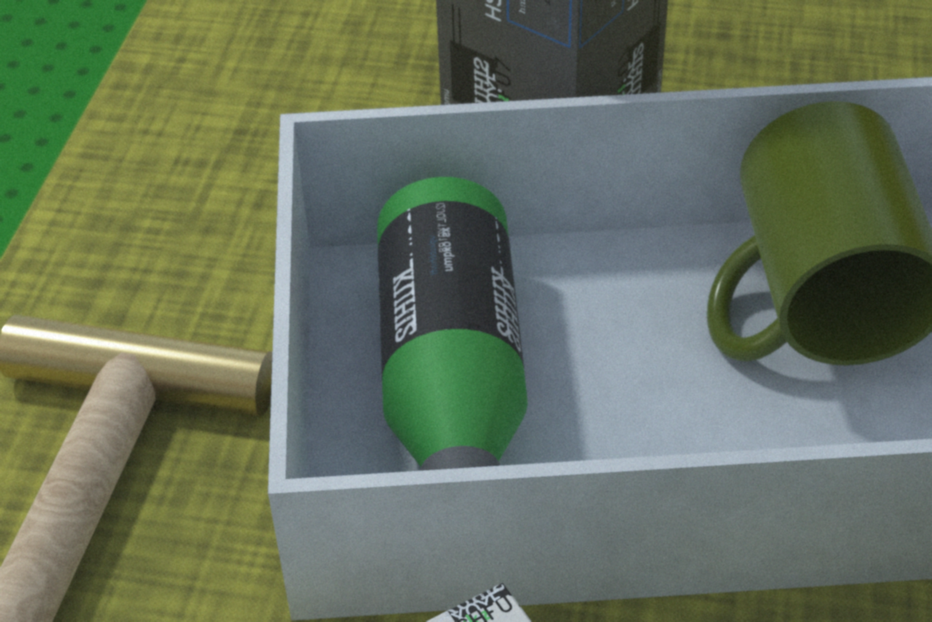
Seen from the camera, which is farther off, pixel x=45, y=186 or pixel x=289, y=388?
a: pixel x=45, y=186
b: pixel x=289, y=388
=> a
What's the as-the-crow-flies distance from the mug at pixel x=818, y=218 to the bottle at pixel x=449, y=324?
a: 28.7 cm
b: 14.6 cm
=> b
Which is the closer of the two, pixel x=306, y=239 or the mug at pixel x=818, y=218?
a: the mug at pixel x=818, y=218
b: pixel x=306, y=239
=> a
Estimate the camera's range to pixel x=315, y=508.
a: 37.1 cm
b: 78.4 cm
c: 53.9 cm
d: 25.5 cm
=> c
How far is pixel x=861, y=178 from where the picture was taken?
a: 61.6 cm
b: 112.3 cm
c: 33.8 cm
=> a
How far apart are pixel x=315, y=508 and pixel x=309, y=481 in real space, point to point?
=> 1.0 cm
